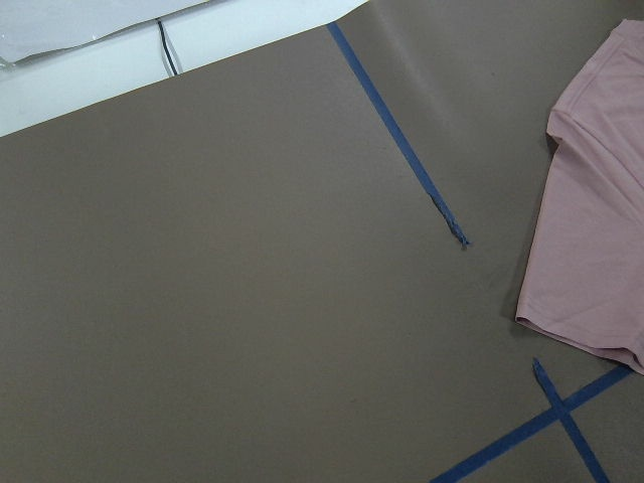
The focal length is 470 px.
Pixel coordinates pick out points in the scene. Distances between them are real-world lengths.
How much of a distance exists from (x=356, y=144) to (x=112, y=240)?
0.731 feet

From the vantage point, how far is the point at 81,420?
1.099 feet

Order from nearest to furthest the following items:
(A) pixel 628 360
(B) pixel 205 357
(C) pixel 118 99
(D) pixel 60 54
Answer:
1. (B) pixel 205 357
2. (A) pixel 628 360
3. (C) pixel 118 99
4. (D) pixel 60 54

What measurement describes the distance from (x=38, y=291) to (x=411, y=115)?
348 millimetres

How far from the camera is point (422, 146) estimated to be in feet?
1.403

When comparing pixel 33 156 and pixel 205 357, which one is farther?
pixel 33 156

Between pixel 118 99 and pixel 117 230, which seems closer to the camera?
pixel 117 230

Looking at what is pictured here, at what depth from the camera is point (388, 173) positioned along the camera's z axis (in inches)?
16.40

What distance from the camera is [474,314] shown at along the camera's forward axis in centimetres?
38.4

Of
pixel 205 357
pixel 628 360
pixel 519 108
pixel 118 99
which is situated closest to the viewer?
pixel 205 357

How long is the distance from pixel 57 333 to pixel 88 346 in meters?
0.025

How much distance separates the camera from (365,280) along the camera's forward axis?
385 millimetres

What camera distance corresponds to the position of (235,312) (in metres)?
0.368

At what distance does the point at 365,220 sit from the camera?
40.1 cm

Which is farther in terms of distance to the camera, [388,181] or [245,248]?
[388,181]

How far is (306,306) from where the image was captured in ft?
1.228

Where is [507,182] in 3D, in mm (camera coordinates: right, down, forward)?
(168, -56, 425)

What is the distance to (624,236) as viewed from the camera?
0.418 metres

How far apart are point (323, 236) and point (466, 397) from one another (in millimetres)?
170

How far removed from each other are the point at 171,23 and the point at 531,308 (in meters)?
0.491

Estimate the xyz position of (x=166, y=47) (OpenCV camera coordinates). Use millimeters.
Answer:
(-176, -222, 528)

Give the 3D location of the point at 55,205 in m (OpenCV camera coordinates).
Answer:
(-0.217, -0.031, 0.380)

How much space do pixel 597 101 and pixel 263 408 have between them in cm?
42.6
